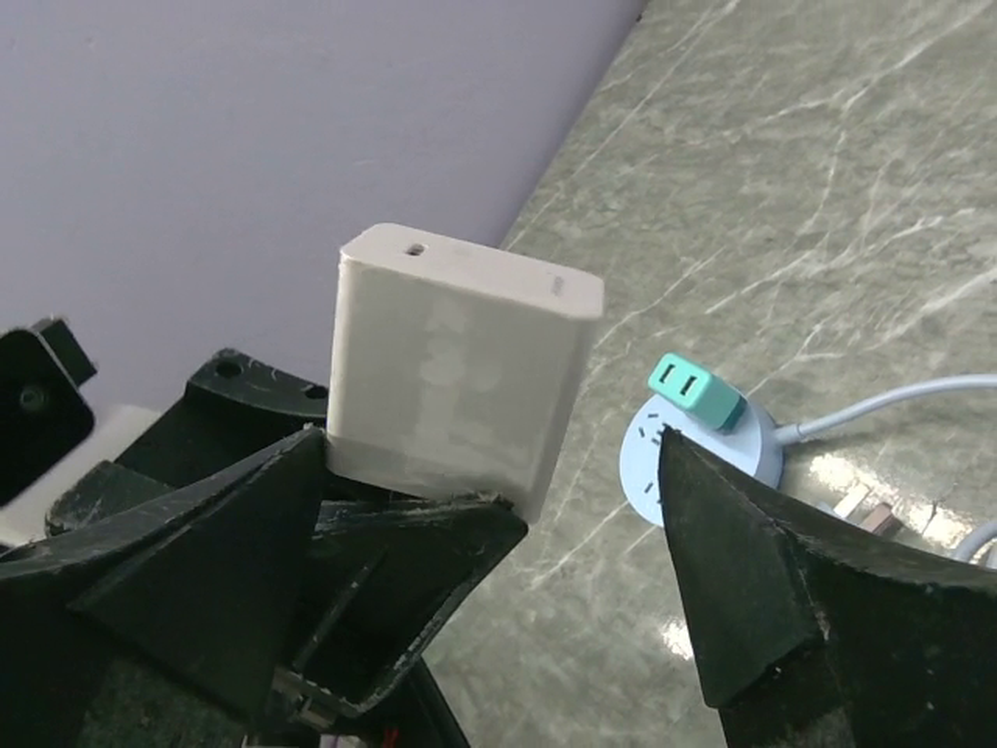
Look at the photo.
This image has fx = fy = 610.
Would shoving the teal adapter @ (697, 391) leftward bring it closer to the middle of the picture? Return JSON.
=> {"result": "yes"}
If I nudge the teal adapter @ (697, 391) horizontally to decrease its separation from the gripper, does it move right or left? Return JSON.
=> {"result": "left"}
